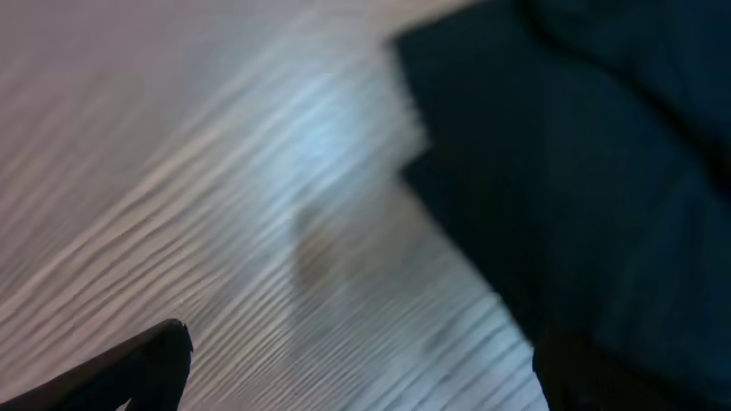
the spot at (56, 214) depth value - 19.5 cm
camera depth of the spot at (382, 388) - 19.8 cm
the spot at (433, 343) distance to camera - 19.4 cm
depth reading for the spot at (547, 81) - 17.7 cm
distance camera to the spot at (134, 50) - 18.4 cm
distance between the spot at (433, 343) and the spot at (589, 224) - 9.8 cm
